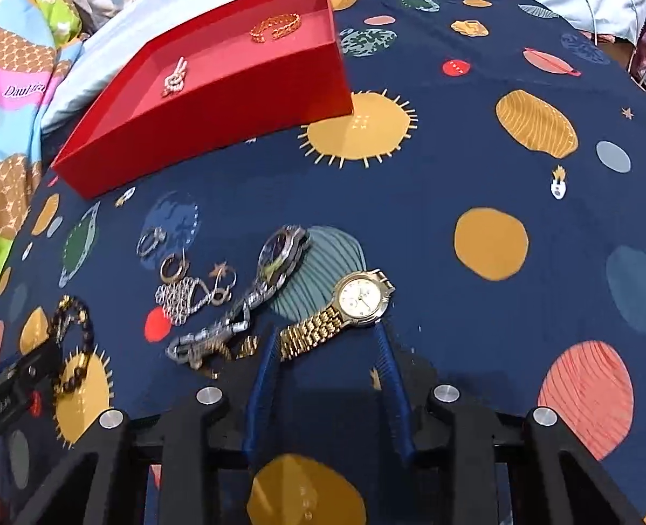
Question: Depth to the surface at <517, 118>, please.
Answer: 16 centimeters

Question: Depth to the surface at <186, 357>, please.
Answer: 14 centimeters

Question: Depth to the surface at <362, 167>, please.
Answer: 17 centimeters

